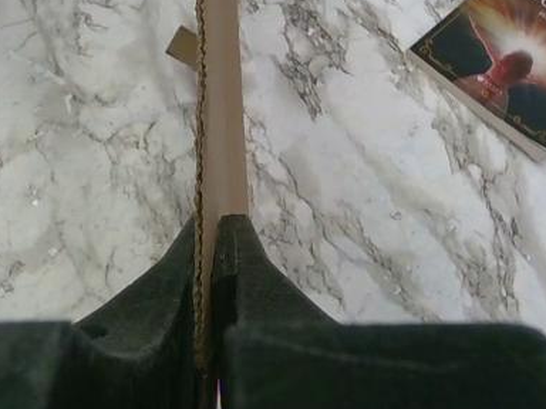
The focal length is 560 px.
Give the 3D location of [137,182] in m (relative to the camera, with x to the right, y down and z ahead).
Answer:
(-0.108, -0.018, 0.442)

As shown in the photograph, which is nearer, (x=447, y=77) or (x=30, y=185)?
(x=30, y=185)

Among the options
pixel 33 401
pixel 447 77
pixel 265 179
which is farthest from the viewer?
pixel 447 77

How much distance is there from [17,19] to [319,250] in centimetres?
34.1

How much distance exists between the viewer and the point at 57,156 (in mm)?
445

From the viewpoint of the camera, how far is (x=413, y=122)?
47.6cm

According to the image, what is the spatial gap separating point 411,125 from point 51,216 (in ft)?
0.991

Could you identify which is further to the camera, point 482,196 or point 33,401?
point 482,196

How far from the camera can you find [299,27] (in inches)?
19.72

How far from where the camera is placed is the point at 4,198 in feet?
1.413

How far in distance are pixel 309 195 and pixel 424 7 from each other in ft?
0.727

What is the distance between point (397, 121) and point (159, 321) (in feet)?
1.391

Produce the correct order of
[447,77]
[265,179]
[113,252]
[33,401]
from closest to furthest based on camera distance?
1. [33,401]
2. [113,252]
3. [265,179]
4. [447,77]

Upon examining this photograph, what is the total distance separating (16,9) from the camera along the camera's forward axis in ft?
1.607

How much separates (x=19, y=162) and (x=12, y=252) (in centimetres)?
7.4

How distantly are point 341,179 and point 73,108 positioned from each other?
232 mm

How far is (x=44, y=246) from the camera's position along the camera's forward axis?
1.380ft

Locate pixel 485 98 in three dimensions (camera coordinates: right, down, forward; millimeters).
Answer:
(179, -90, 474)

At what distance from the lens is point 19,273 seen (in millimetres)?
413

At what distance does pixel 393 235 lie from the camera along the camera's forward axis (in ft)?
1.450

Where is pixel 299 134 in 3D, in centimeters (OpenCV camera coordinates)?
(2.2, -5.9, 46.5)

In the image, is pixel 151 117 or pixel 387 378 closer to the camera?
pixel 387 378

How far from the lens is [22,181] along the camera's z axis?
1.430 feet
